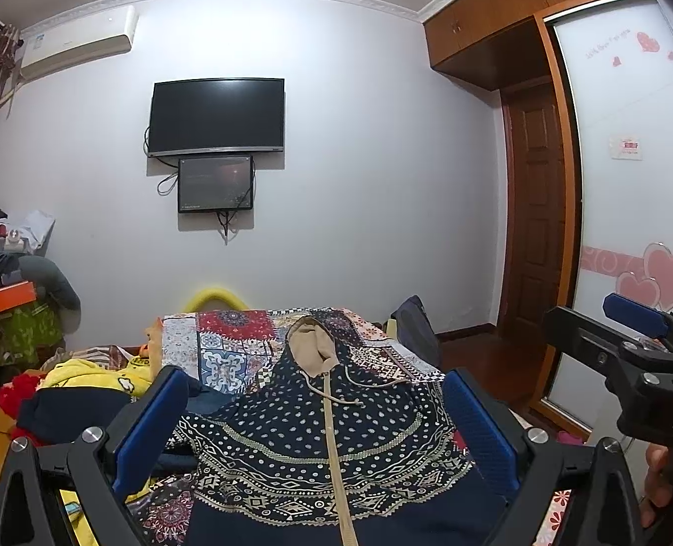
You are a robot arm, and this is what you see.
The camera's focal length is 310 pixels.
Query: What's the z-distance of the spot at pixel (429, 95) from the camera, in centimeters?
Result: roughly 177.8 centimeters
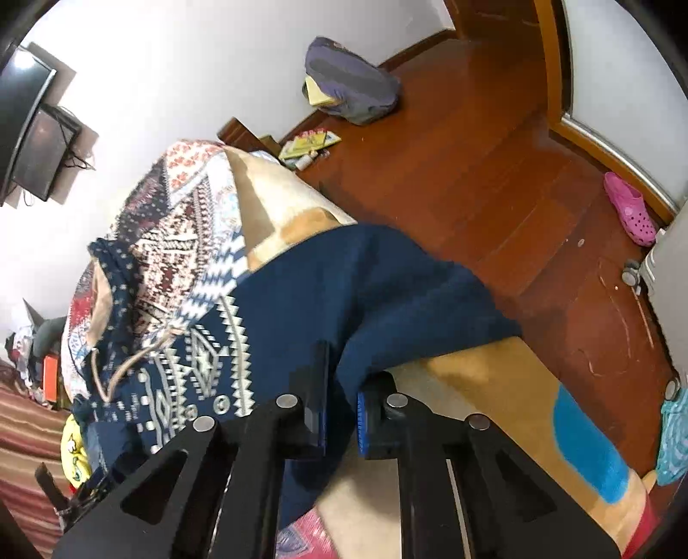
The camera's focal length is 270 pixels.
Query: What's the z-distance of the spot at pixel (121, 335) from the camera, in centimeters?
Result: roughly 23.6 centimeters
